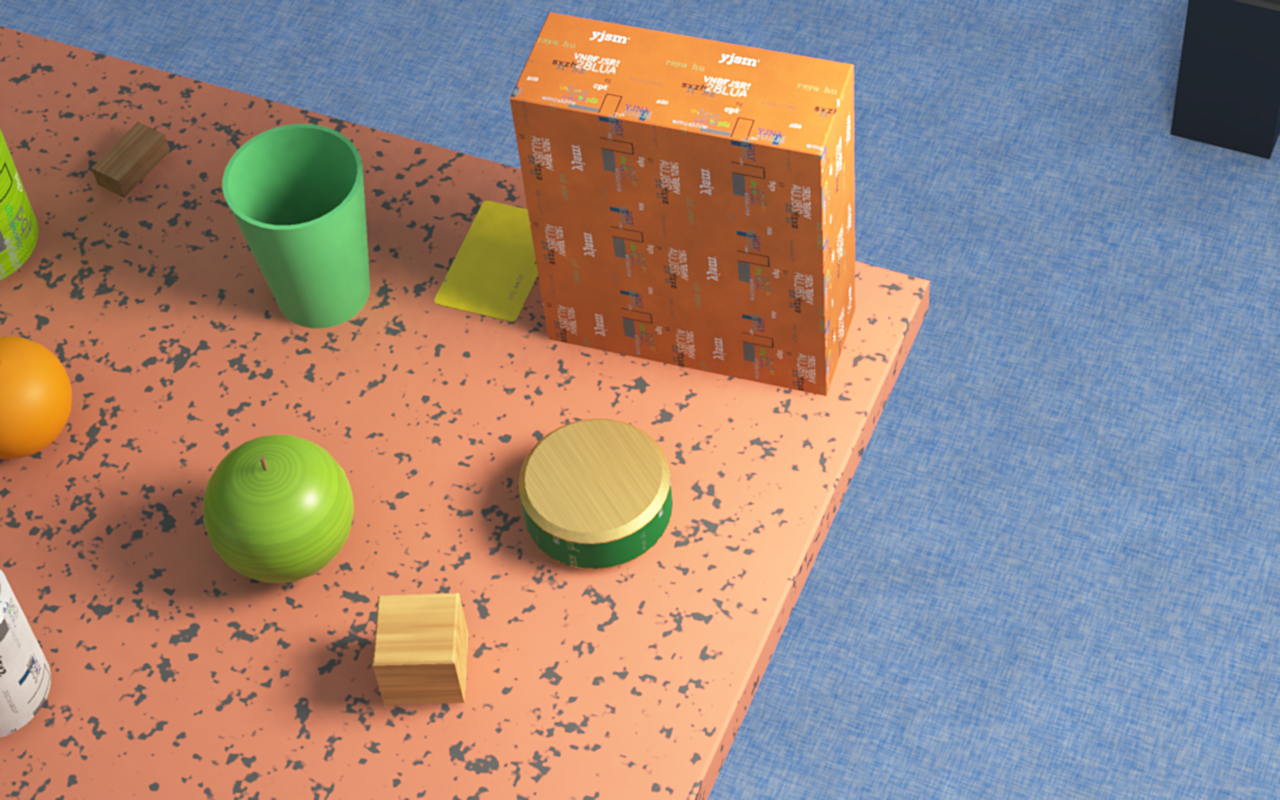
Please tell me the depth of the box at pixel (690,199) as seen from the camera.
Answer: ~4.6 ft.
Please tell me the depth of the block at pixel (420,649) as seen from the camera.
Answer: ~4.5 ft.
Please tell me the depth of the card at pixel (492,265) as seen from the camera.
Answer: ~5.2 ft.
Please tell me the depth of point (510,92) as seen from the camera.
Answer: ~9.7 ft.
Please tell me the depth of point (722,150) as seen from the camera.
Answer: ~4.5 ft.
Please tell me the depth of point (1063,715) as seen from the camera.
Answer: ~8.0 ft.
